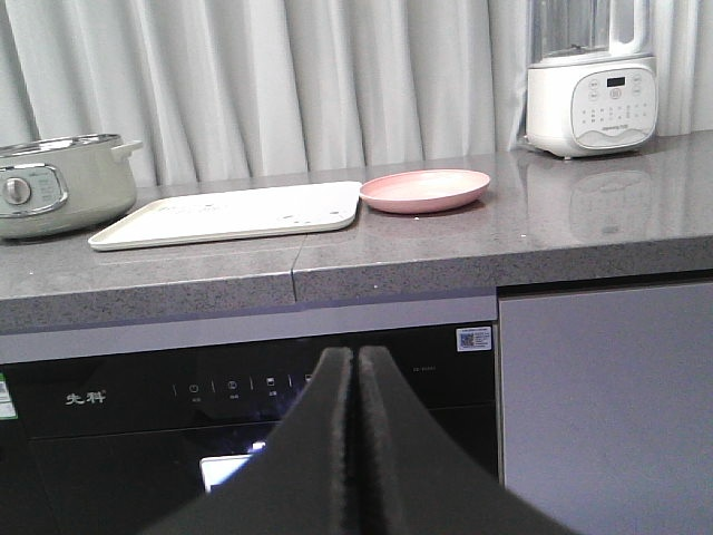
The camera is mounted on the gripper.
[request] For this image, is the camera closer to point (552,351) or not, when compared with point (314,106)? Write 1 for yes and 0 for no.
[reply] 1
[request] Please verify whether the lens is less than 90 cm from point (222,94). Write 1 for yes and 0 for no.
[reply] 0
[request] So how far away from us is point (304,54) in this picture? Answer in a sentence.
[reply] Seen from the camera, point (304,54) lies at a depth of 116.4 cm.
